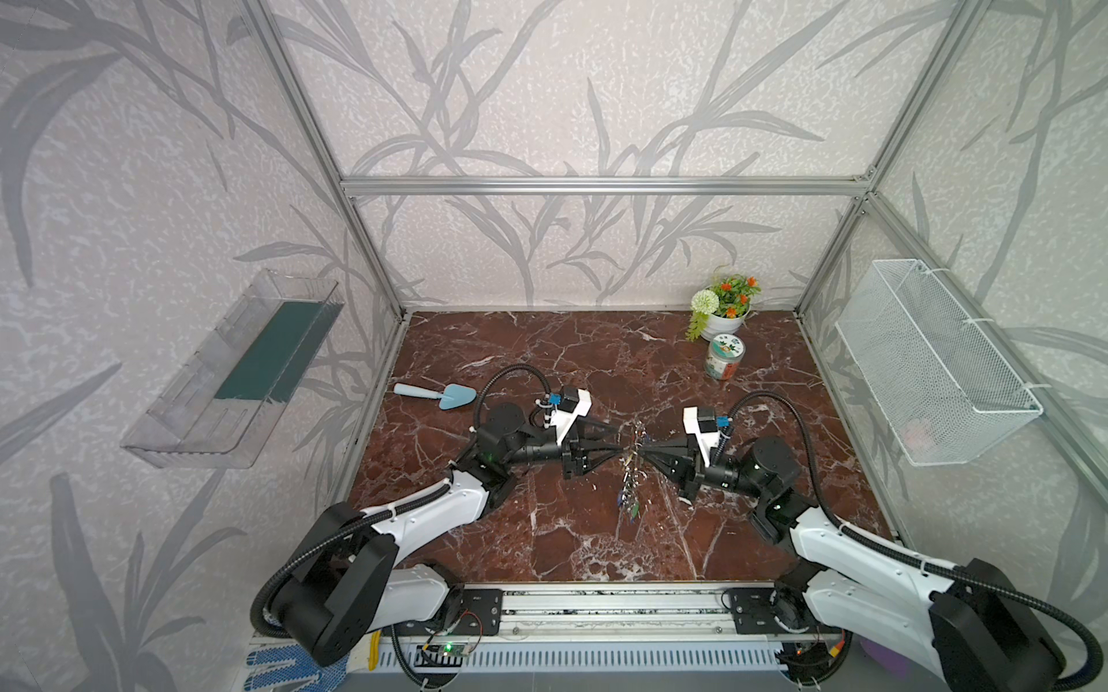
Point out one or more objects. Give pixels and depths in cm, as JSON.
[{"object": "aluminium base rail", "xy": [713, 630], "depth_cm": 74.0}, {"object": "white wire mesh basket", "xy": [934, 402], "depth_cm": 79.6}, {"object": "small printed jar", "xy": [725, 352], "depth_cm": 103.6}, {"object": "potted artificial flower plant", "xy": [722, 308], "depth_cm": 106.6}]
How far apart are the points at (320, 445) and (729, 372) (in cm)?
96.1
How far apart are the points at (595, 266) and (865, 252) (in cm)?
66.7
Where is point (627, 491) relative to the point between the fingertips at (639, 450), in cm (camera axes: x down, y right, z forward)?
8.0, -1.7, 3.6
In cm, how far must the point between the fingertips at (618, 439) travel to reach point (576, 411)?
11.1
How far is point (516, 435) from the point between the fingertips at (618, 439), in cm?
18.3
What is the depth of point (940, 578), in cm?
45.0
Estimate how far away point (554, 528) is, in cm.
84.9
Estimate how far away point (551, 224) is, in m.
1.076
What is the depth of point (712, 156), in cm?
94.6
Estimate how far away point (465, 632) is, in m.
0.728
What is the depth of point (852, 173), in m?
0.974
